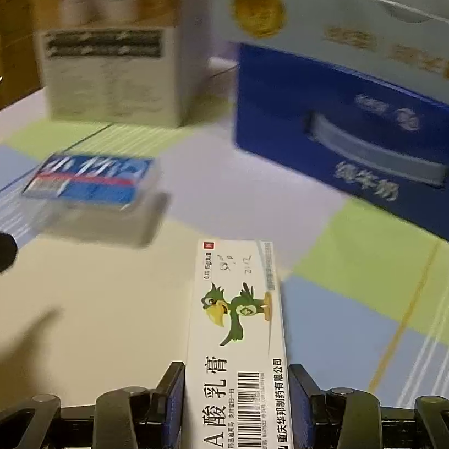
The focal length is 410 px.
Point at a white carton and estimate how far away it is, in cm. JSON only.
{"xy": [235, 441], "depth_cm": 12.1}
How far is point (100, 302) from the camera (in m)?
0.21
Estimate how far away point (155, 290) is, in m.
0.22
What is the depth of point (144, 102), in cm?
32.8
